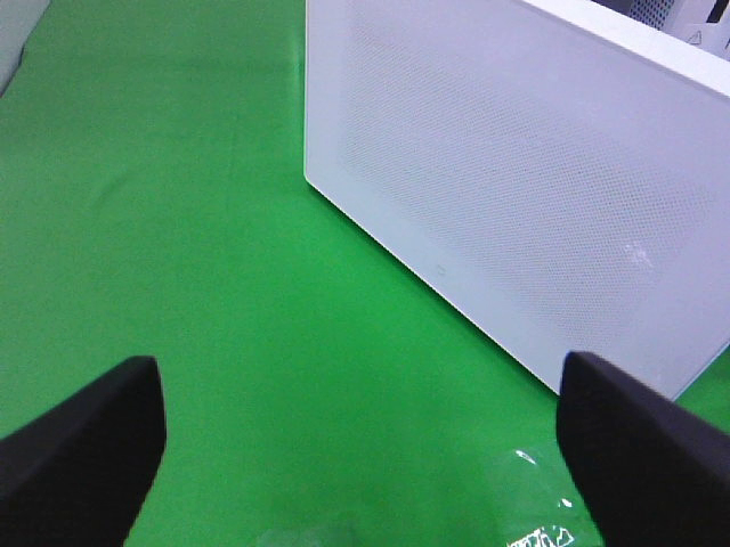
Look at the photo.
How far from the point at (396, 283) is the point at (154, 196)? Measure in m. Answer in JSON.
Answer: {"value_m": 0.248}
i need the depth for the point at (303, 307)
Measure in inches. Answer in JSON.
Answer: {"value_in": 18.0}
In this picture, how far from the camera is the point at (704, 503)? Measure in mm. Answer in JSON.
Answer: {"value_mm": 75}
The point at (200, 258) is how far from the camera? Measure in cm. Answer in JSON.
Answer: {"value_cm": 49.0}
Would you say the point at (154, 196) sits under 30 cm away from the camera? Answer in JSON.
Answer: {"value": false}
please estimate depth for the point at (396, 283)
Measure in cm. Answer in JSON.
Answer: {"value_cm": 47.9}
